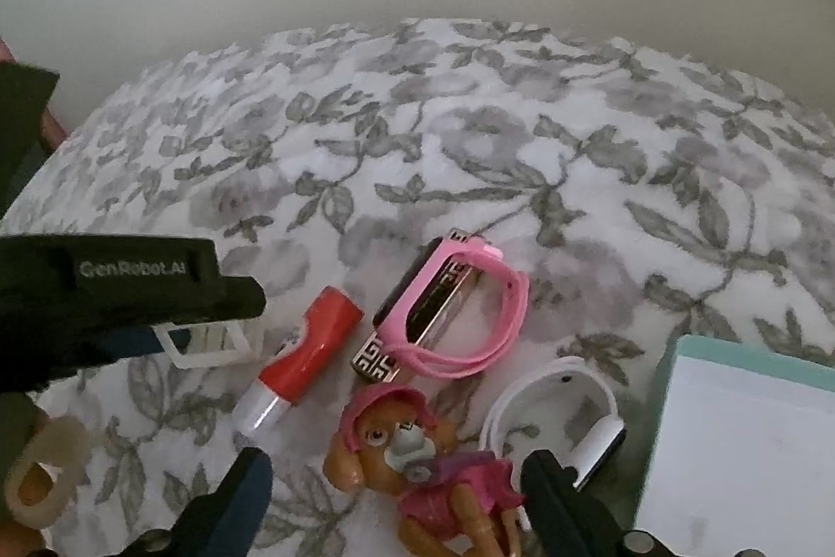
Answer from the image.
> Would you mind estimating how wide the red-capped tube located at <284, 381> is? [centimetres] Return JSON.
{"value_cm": 1.9}
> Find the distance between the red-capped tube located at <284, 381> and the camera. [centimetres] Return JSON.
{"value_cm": 18.0}
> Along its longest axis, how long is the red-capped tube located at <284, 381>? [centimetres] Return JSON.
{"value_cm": 7.6}
